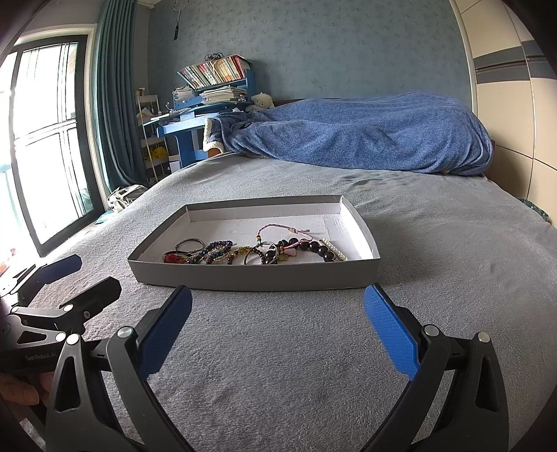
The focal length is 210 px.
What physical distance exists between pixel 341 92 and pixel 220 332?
1.728m

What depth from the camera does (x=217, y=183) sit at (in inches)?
24.44

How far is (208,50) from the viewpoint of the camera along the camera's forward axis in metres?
1.402

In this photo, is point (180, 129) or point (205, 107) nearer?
point (205, 107)

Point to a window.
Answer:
(42, 139)

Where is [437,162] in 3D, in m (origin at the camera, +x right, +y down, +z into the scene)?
(0.621, -0.251, 0.620)

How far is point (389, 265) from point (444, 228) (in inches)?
7.03

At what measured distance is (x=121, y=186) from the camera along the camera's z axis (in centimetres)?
153.9

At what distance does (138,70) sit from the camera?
1.429 m

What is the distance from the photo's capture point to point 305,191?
19.44 inches

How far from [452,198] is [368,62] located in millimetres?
1432

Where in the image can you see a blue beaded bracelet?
[216, 251]

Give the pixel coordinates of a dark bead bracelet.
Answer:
(313, 248)

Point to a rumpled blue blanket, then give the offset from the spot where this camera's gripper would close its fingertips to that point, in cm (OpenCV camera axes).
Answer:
(366,136), offset (37.1, -41.7, 64.1)

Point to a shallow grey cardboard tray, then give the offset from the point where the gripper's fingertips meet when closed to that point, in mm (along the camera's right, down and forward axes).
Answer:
[258,278], offset (-18, 13, 77)

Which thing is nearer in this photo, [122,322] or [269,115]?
[122,322]

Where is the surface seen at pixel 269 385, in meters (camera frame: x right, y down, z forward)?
(-0.004, 0.113, 0.124)

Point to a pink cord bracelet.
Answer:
[279, 229]

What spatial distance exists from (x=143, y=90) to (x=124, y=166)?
85.1 cm

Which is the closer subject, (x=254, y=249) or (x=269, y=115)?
(x=254, y=249)

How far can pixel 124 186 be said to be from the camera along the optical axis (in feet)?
5.106

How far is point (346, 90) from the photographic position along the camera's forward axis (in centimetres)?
133.3

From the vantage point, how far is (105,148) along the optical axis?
132.1 cm
